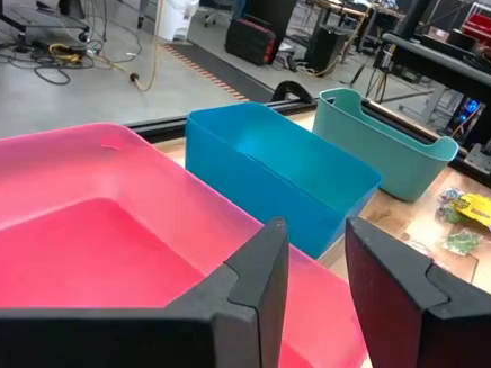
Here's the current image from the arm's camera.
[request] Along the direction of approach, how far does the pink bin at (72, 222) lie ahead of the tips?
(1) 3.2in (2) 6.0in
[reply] 2
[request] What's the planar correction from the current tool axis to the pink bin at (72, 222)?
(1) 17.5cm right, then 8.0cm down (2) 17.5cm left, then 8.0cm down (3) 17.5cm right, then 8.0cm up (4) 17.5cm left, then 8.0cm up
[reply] 2
